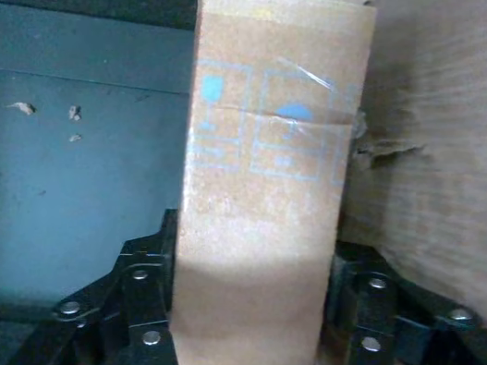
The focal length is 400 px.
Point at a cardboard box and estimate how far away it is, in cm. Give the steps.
Position in the image: (283, 41)
Edges: (184, 191), (339, 204)
Span in pixels = sqrt((339 - 184)^2 + (204 - 191)^2) = 156 px
Actual span ≈ 4.8 cm
Distance = focal length * actual span / span in pixels = 400 * 4.8 / 156 = 12.3 cm
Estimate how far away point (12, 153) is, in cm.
28.3
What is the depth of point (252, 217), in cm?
12.4
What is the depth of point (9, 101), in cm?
27.5
